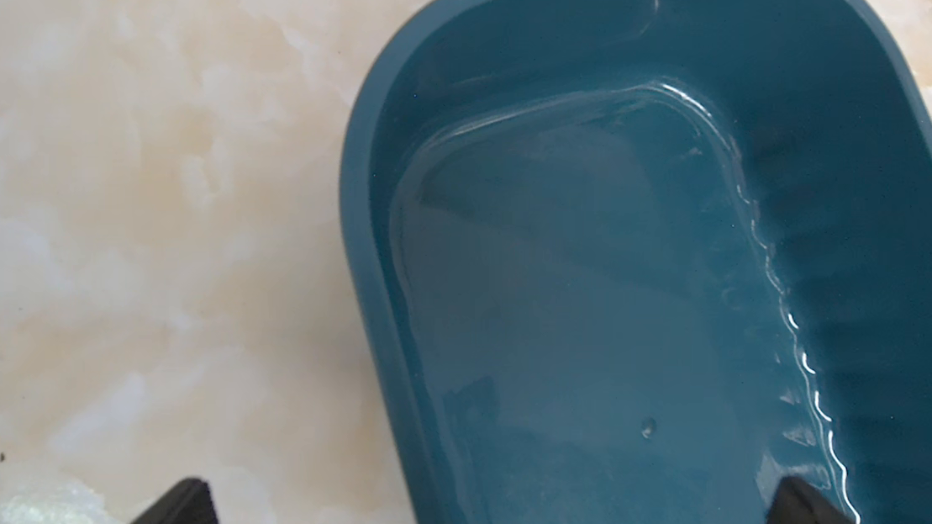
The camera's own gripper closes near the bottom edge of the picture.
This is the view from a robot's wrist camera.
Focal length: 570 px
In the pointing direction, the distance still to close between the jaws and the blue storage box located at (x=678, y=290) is 4 inches.
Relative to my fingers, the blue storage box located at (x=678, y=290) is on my right.
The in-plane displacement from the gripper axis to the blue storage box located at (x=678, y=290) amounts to 3 inches to the right and 1 inch down.
